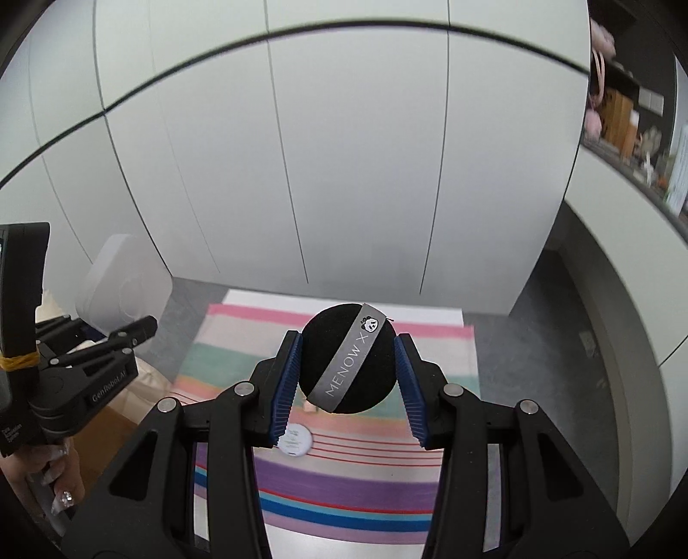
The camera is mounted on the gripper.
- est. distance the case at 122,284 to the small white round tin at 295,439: 12.9 in.
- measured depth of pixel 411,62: 19.1 in.
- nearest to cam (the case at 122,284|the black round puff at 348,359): The black round puff.
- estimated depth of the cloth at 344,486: 11.6 in.
